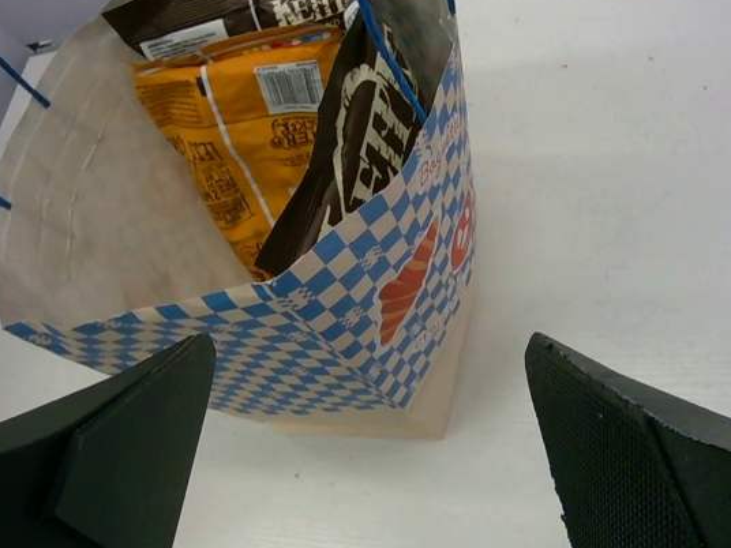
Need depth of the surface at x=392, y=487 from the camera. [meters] 0.426 meters
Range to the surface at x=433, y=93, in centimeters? 29.9 centimeters
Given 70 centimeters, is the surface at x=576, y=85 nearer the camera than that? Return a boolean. True
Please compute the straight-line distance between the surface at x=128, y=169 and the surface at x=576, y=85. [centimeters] 40.7 centimeters
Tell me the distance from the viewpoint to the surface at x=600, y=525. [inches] 4.0 inches
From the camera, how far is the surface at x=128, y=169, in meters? 0.399 meters
